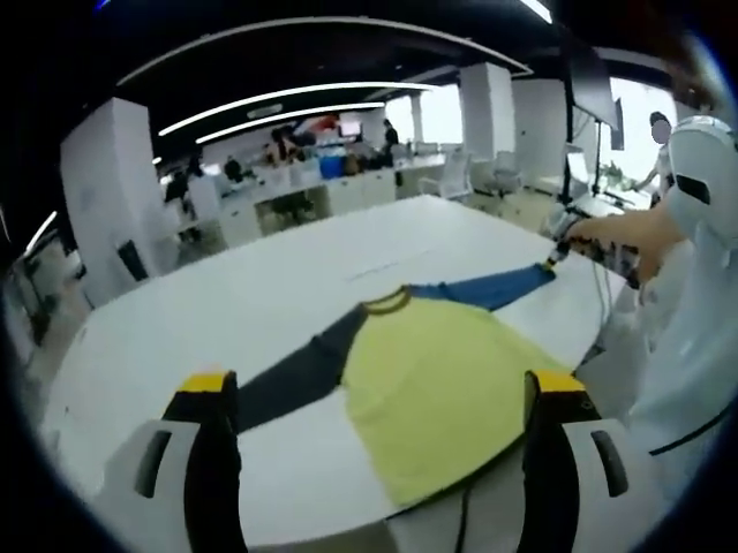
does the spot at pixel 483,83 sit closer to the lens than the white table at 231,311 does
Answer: no
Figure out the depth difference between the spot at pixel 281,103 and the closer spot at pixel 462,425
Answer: 430 centimetres
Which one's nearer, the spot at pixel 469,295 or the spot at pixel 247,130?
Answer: the spot at pixel 469,295
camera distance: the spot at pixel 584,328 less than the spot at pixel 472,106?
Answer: yes
